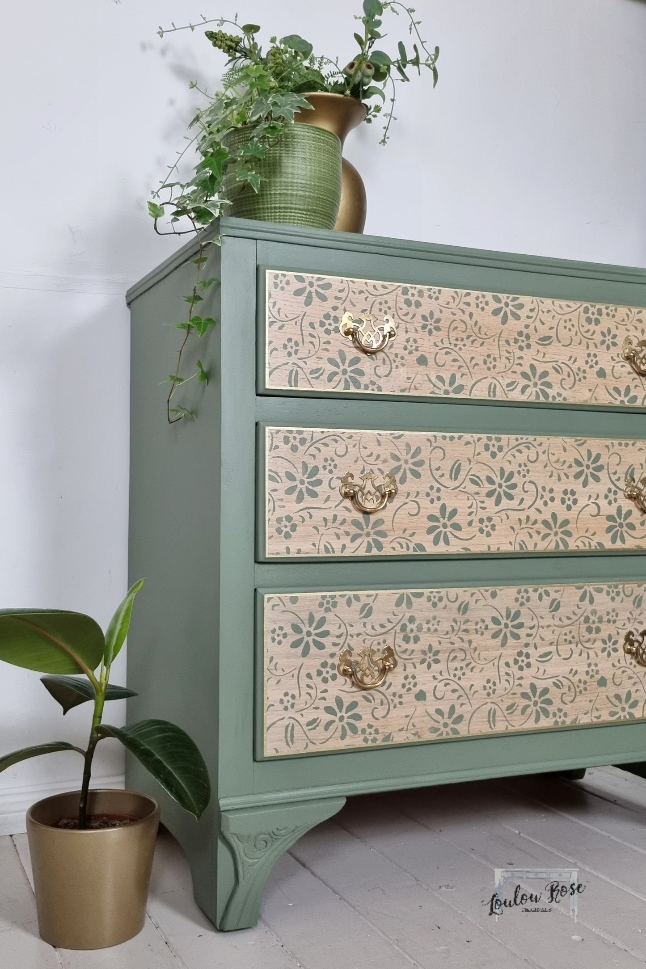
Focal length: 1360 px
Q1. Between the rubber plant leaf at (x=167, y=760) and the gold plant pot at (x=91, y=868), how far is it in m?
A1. 0.14

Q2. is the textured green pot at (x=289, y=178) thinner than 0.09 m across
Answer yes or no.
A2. No.

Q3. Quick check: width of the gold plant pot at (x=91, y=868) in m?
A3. 0.12

